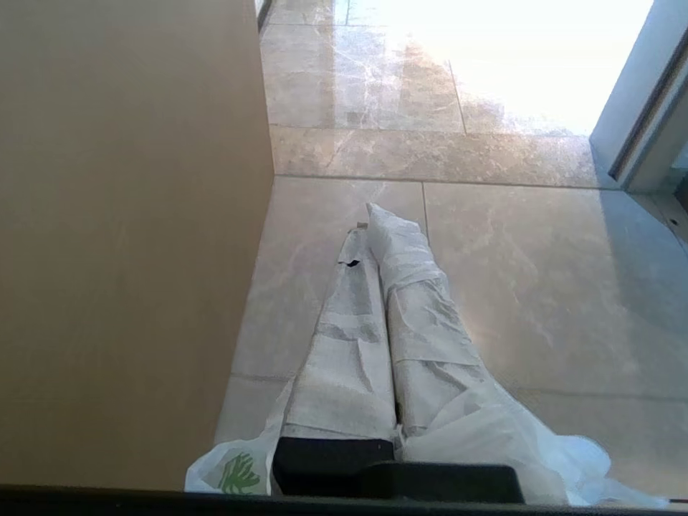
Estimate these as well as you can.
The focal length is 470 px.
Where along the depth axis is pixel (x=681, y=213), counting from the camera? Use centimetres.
121.0 centimetres
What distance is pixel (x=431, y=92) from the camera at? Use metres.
1.623 metres
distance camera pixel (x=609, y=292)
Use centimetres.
102.3 centimetres
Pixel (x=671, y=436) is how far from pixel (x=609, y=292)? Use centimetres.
32.0 centimetres
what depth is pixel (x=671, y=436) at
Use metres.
0.806 metres
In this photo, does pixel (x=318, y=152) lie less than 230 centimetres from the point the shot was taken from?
yes
